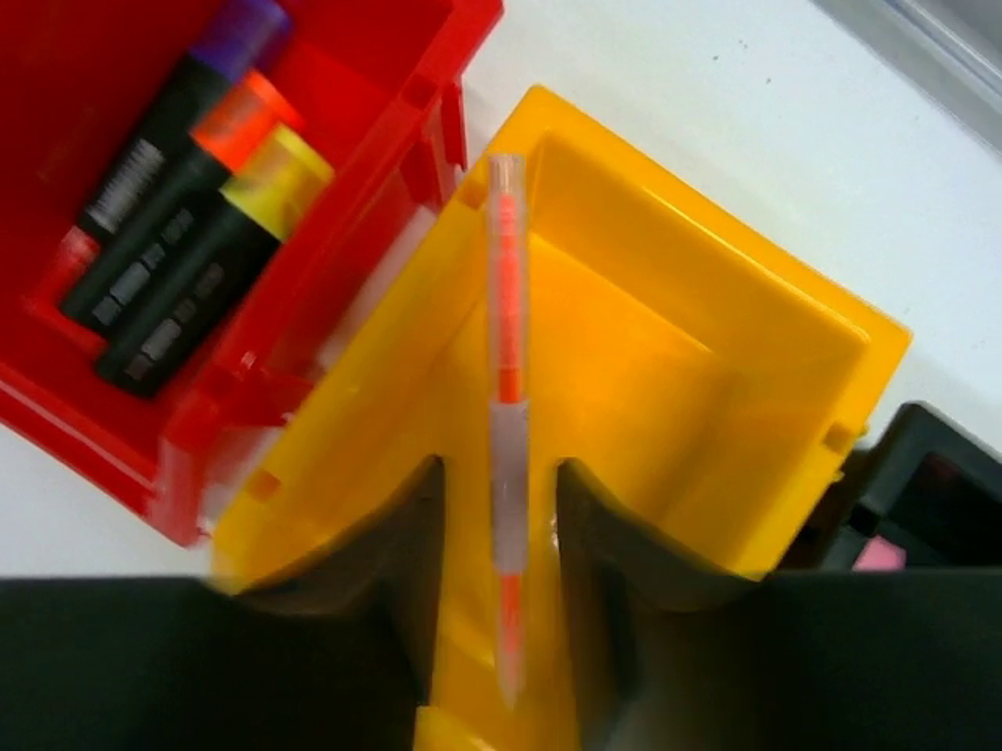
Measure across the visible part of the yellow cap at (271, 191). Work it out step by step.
Actual size ≈ 3.2 cm
Edge pixels: (251, 218), (309, 145)
Apparent size = √((309 − 251)² + (218 − 145)²) = 93 px
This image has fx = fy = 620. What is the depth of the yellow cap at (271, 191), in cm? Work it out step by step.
Distance from the camera = focal length × actual size ÷ apparent size = 620 × 3.2 ÷ 93 = 21.3 cm
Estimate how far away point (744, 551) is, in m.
0.153
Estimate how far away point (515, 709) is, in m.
0.199
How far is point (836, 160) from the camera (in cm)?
24.2
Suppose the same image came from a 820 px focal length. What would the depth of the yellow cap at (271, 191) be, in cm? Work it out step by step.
Distance from the camera = focal length × actual size ÷ apparent size = 820 × 3.2 ÷ 93 = 28.2 cm
